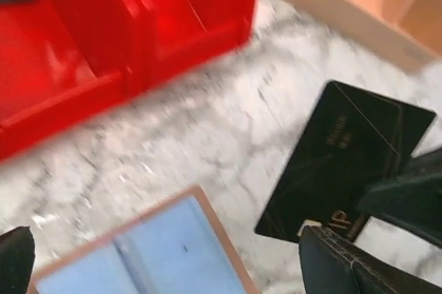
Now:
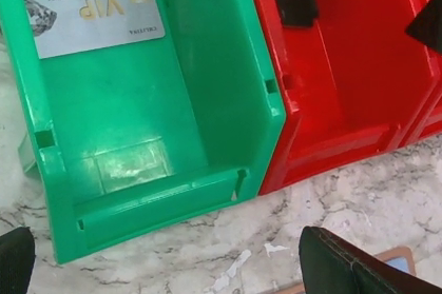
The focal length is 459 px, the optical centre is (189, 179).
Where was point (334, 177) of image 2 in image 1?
[100, 136]
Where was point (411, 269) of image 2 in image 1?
[207, 206]
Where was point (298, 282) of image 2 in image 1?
[83, 248]
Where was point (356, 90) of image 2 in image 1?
[92, 47]
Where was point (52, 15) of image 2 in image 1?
out of view
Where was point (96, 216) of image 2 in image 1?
out of view
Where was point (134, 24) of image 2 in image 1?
out of view
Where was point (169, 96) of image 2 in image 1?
out of view
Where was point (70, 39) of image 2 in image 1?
out of view
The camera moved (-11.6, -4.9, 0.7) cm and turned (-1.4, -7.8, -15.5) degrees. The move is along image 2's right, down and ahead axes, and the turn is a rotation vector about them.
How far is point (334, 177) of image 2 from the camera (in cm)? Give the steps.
Same point in image 1: (100, 136)
Lens distortion: small
Without the rotation = (100, 136) rotated by (1.4, 7.8, 15.5) degrees = (179, 112)
Shift in x = 179 - 334 = -155 px
Pixels from centre = 179 - 189 = -10 px
Depth = (focal length * move right - pixels from centre * move ahead) / shift = (459 * (-11.6) - (-10) * 0.7) / (-155) = (-5324.4 - (-7)) / (-155) = -5317.4 / (-155) = 34.3 cm
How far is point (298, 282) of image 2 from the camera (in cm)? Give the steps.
Same point in image 1: (83, 248)
Lens distortion: small
Without the rotation = (83, 248) rotated by (1.4, 7.8, 15.5) degrees = (134, 213)
Shift in x = 134 - 298 = -164 px
Pixels from centre = 134 - 189 = -55 px
Depth = (focal length * move right - pixels from centre * move ahead) / shift = (459 * (-11.6) - (-55) * 0.7) / (-164) = (-5324.4 - (-38.5)) / (-164) = -5285.9 / (-164) = 32.2 cm
